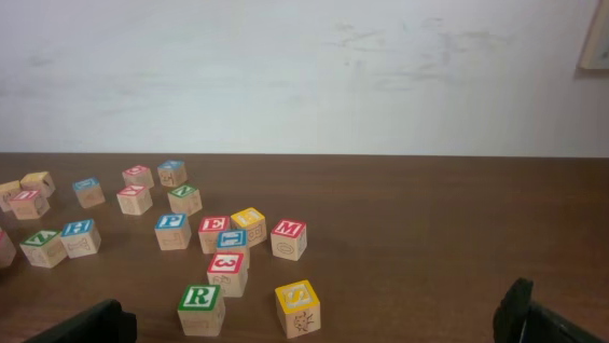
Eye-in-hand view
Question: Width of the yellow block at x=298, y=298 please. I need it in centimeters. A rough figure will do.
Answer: About 3cm.

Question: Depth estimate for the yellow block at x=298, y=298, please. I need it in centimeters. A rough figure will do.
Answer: About 29cm.

